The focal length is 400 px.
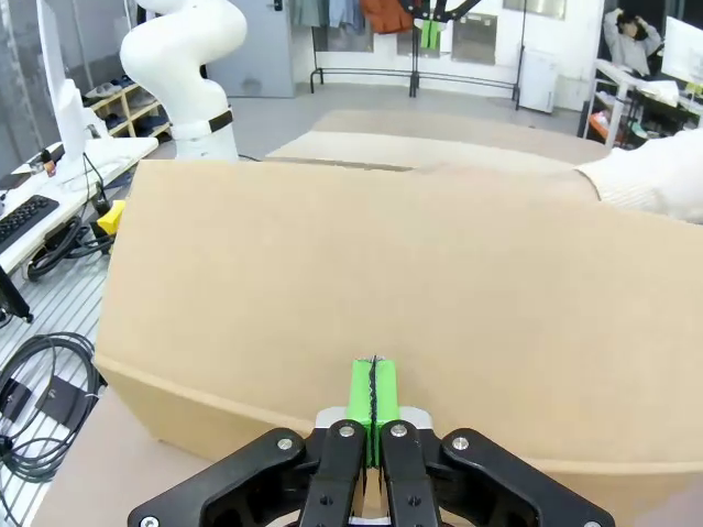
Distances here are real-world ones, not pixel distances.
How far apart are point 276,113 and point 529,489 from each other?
3.52 metres

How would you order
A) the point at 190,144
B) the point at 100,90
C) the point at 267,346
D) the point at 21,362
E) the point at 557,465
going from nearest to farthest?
the point at 557,465 → the point at 267,346 → the point at 21,362 → the point at 190,144 → the point at 100,90

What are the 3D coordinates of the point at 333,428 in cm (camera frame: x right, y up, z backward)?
(-0.5, -4.4, -10.2)

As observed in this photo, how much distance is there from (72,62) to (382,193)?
128.89 inches

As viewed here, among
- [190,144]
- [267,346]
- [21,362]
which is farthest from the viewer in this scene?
[190,144]

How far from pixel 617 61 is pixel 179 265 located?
372.2 cm

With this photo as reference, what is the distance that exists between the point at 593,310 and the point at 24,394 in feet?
2.21

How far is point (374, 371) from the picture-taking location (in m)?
0.13

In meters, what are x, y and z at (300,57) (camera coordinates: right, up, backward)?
(-0.503, 2.047, -3.601)

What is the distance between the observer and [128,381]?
0.19 m

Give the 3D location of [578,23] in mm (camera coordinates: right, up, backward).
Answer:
(2185, 2341, -2932)

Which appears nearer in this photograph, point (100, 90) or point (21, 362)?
point (21, 362)

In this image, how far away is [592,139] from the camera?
274.9 cm

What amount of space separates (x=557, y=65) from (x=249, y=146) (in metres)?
2.82

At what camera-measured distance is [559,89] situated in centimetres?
340.7

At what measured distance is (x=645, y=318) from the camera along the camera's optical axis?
0.491ft

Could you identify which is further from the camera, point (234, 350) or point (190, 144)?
point (190, 144)

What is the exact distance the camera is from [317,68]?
379.8 centimetres

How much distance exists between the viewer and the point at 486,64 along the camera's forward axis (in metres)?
3.44

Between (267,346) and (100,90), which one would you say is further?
(100,90)

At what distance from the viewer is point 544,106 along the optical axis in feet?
10.77

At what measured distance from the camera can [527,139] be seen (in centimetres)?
66.9

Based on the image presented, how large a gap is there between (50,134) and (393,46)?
3.14 metres
